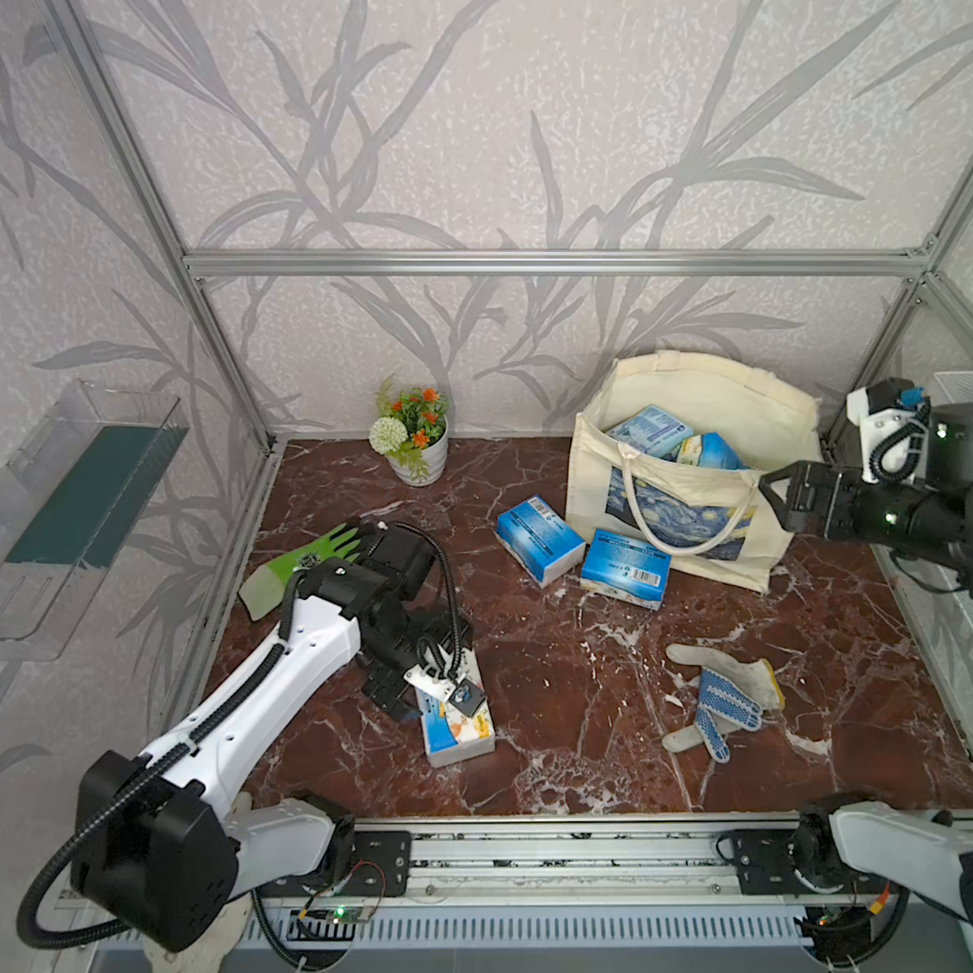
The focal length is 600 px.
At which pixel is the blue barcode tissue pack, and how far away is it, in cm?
(531, 532), 99.3 cm
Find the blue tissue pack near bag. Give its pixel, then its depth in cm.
(632, 570), 94.6 cm
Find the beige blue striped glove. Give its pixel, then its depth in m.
(730, 695), 0.860 m
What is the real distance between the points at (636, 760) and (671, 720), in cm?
7.9
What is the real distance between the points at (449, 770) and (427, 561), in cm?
34.4
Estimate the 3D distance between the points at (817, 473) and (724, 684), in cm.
45.7
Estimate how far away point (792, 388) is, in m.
0.91
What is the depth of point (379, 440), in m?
1.02
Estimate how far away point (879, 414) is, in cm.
52.1
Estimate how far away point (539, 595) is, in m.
1.00
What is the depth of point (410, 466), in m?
1.03
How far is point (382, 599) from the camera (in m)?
0.56
